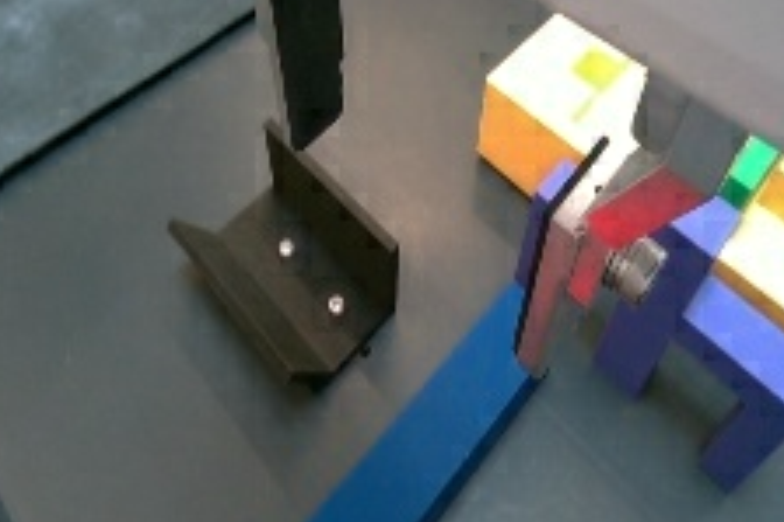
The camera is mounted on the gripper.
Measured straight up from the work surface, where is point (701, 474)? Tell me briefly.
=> It's 0.0 inches up.
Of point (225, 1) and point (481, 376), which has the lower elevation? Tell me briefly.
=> Point (225, 1) is lower.
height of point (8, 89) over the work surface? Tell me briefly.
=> It's 1.3 inches up.
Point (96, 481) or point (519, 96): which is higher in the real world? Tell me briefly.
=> Point (519, 96) is higher.
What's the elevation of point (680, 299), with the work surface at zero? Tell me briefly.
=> Its height is 2.9 inches.
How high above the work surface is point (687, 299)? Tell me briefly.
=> Its height is 3.0 inches.
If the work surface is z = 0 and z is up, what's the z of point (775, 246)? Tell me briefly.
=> It's 2.2 inches up.
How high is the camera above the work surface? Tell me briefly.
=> The camera is at 11.4 inches.
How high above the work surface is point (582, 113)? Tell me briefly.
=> Its height is 2.0 inches.
